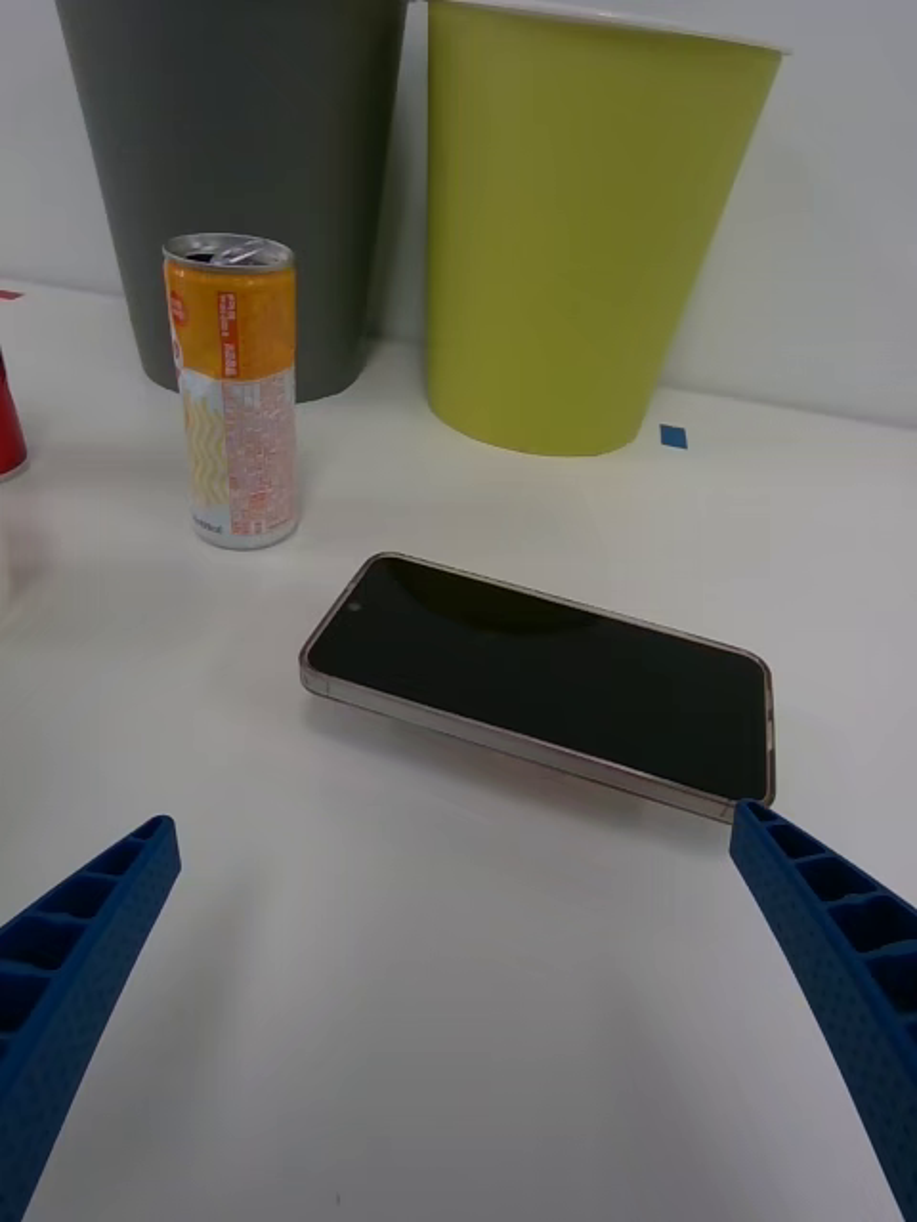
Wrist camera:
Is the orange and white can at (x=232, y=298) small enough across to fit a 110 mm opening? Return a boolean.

true

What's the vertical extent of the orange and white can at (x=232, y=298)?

~132 mm

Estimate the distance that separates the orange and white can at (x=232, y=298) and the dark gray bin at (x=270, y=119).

~167 mm

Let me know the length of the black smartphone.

~161 mm

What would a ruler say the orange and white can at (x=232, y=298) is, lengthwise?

~137 mm

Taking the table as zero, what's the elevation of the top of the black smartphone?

~40 mm

